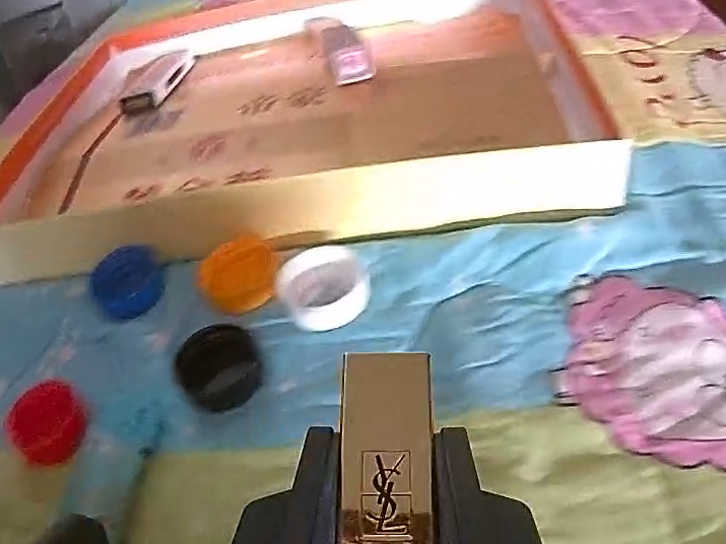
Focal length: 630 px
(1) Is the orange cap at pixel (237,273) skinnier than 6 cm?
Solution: yes
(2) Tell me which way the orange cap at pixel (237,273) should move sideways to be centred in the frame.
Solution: right
